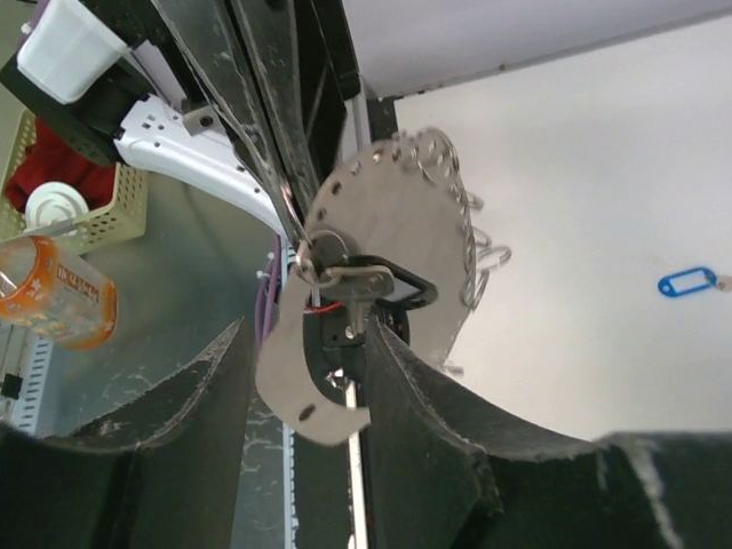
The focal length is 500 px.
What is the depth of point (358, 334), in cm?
15.5
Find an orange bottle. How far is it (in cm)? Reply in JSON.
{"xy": [50, 294], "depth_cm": 54.0}
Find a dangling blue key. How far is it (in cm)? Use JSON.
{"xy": [691, 280], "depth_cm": 46.6}
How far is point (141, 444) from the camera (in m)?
0.06
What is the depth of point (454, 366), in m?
0.50
